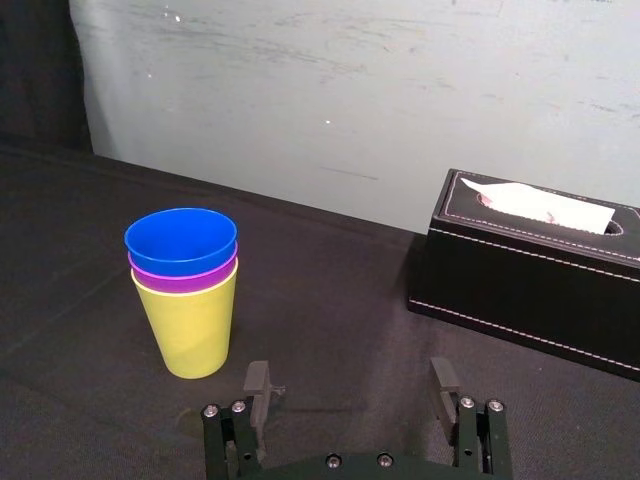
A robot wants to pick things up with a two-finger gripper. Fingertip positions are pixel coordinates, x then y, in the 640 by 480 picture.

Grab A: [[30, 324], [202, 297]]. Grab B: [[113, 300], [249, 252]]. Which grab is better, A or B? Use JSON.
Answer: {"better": "B", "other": "finger_hits_object"}

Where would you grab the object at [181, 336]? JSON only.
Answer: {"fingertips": [[113, 281], [253, 263]]}

